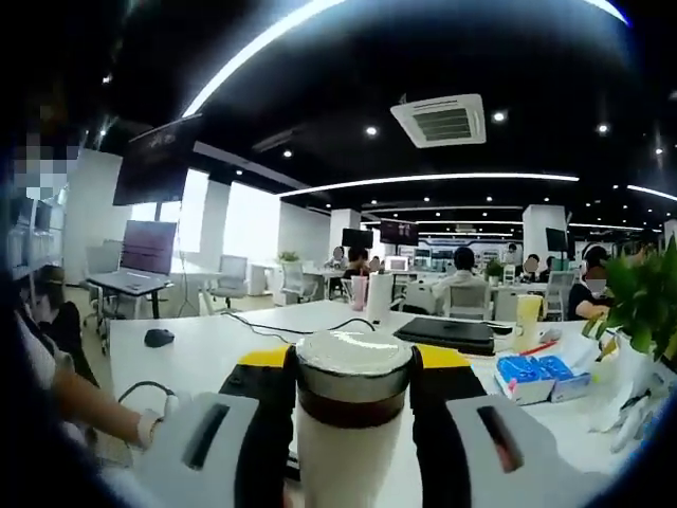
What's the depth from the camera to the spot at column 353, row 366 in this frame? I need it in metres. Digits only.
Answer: 0.08
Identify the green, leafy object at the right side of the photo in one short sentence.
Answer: It is a potted plant.
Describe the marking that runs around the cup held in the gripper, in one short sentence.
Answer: A dark brown band runs around the cup below its top.
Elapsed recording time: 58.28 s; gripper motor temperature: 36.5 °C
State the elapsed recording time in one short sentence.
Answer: The elapsed recording time is 58.28 s.
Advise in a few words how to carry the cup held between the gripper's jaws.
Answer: Keep it upright and grip gently.
